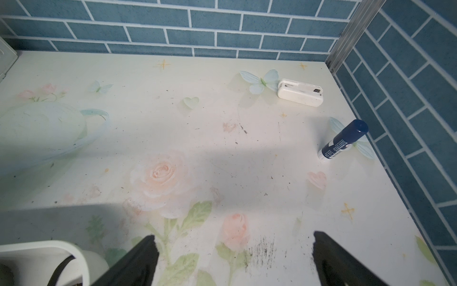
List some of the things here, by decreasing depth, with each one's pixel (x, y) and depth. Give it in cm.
1. white plastic device: [303, 93], 37.1 cm
2. blue glue stick: [357, 128], 24.6 cm

